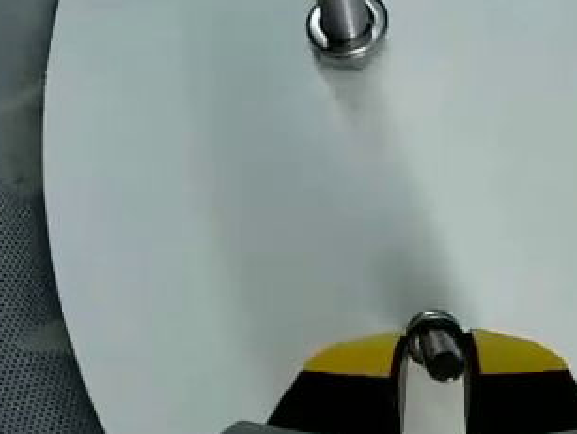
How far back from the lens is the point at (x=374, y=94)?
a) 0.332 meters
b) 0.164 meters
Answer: b
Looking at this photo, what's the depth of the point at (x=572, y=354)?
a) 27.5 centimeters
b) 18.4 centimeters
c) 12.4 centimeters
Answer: c
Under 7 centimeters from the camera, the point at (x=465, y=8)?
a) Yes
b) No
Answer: b
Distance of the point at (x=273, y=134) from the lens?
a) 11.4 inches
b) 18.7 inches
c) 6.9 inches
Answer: c
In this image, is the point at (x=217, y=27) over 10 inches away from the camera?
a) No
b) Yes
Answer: a
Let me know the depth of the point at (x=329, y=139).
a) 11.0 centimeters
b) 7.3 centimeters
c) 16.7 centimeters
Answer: c
